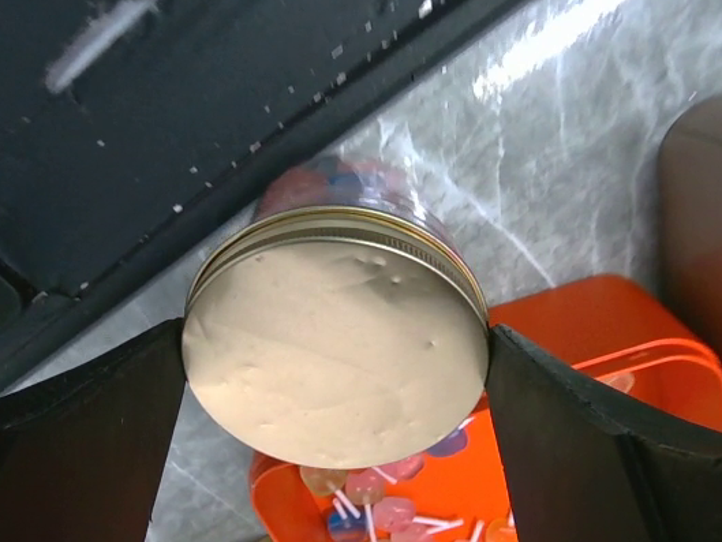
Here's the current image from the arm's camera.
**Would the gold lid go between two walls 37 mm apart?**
no

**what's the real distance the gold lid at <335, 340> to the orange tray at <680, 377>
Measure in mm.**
Best guess: 164 mm.

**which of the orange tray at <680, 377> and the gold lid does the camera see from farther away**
The orange tray.

